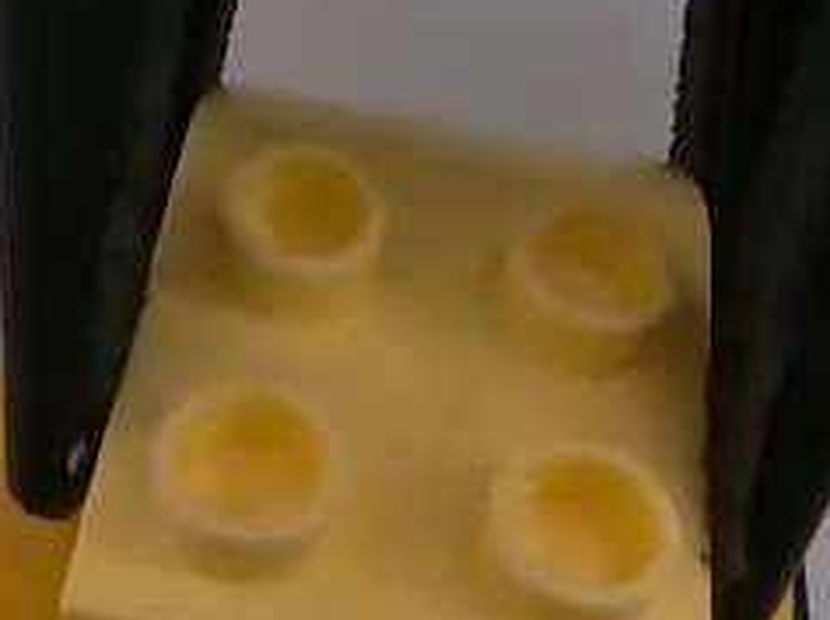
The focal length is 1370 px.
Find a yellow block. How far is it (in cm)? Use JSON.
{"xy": [386, 562], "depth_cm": 7.4}
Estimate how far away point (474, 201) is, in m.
0.08
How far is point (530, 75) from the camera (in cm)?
16.0
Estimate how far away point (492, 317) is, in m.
0.08
